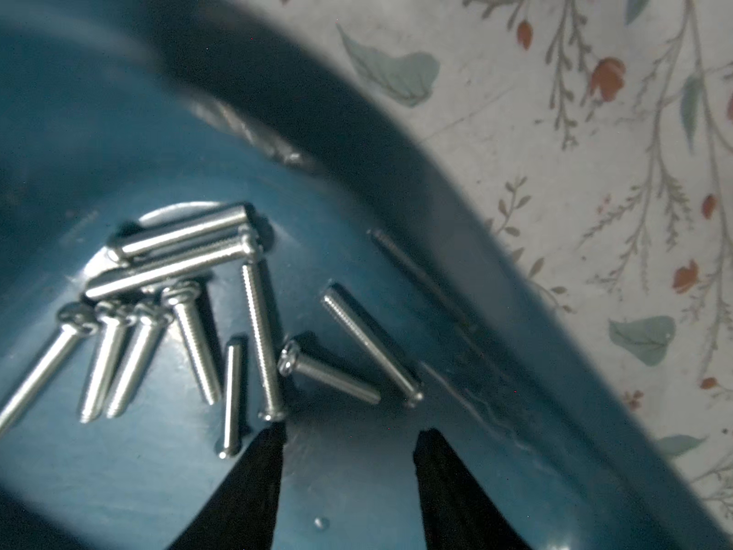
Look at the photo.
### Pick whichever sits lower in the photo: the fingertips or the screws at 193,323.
The fingertips.

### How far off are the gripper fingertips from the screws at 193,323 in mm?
About 59 mm.

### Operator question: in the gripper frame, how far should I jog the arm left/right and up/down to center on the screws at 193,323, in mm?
Left: 44 mm, then up: 39 mm.

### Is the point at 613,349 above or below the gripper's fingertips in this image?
Above.

